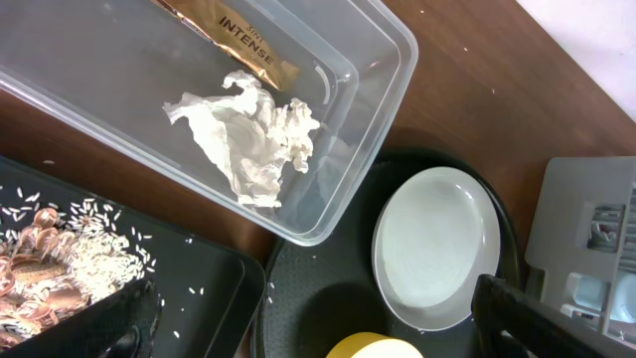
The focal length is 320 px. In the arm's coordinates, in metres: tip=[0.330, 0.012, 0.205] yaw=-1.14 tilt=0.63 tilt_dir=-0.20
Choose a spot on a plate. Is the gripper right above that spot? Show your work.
Plate: at (435, 235)
Spot straight below the gripper: (223, 224)
Error right in the picture: about 0.247 m
Error up in the picture: about -0.019 m
Picture right, in the arm's axes = (cos(yaw), sin(yaw)) = (cos(-1.14), sin(-1.14)) = (0.418, -0.909)
Picture up, in the arm's axes = (-sin(yaw), cos(yaw)) = (0.909, 0.418)
Move = error right * picture right + error up * picture up = 0.247 * (0.418, -0.909) + (-0.019) * (0.909, 0.418) = (0.086, -0.232) m
New position = tip + move = (0.330, 0.012) + (0.086, -0.232) = (0.416, -0.220) m
Distance to move = sqrt(0.086^2 + (-0.232)^2) = 0.247 m
Lined up (within 0.02 m)? 0.247 >= 0.02, so no
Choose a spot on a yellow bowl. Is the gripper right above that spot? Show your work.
Yellow bowl: at (359, 342)
Spot straight below the gripper: (223, 224)
Error right in the picture: about 0.126 m
Error up in the picture: about -0.115 m
Picture right, in the arm's axes = (cos(yaw), sin(yaw)) = (cos(-1.14), sin(-1.14)) = (0.418, -0.909)
Picture up, in the arm's axes = (-sin(yaw), cos(yaw)) = (0.909, 0.418)
Move = error right * picture right + error up * picture up = 0.126 * (0.418, -0.909) + (-0.115) * (0.909, 0.418) = (-0.052, -0.163) m
New position = tip + move = (0.330, 0.012) + (-0.052, -0.163) = (0.278, -0.151) m
Distance to move = sqrt((-0.052)^2 + (-0.163)^2) = 0.171 m
Lined up (within 0.02 m)? 0.171 >= 0.02, so no
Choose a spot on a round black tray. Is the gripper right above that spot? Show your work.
Round black tray: at (323, 304)
Spot straight below the gripper: (223, 224)
Error right in the picture: about 0.100 m
Error up in the picture: about -0.084 m
Picture right, in the arm's axes = (cos(yaw), sin(yaw)) = (cos(-1.14), sin(-1.14)) = (0.418, -0.909)
Picture up, in the arm's axes = (-sin(yaw), cos(yaw)) = (0.909, 0.418)
Move = error right * picture right + error up * picture up = 0.100 * (0.418, -0.909) + (-0.084) * (0.909, 0.418) = (-0.035, -0.126) m
New position = tip + move = (0.330, 0.012) + (-0.035, -0.126) = (0.295, -0.114) m
Distance to move = sqrt((-0.035)^2 + (-0.126)^2) = 0.131 m
Lined up (within 0.02 m)? 0.131 >= 0.02, so no
